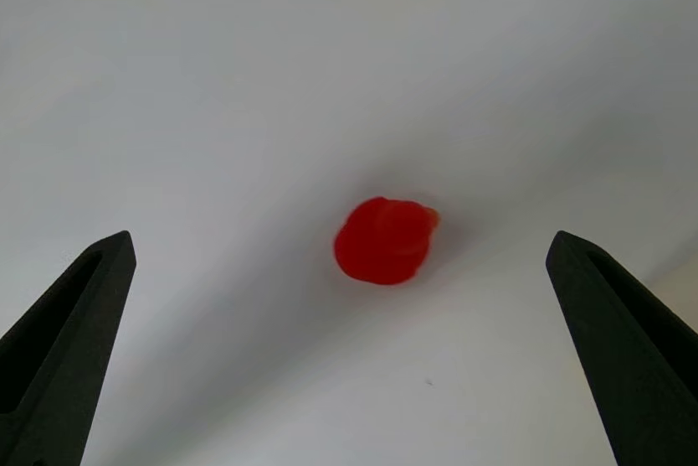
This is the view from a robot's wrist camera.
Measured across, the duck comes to 5 centimeters.
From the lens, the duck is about 30 centimeters away.
